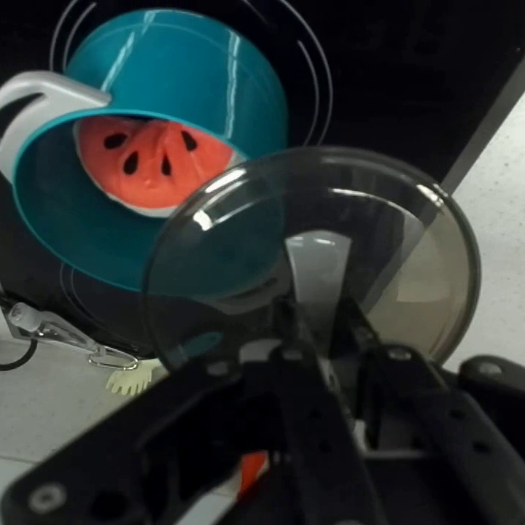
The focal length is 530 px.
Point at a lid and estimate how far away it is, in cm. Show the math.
Position in the image: (323, 224)
Endpoints: (150, 259), (477, 251)
Size in the image = √((477 − 150)² + (259 − 251)²) = 327 px
True size ≈ 10.4 cm
Depth = focal length × true size / size in the image = 530 × 10.4 / 327 = 16.9 cm
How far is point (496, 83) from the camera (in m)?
0.24
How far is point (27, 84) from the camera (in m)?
0.18
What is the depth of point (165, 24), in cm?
22.1
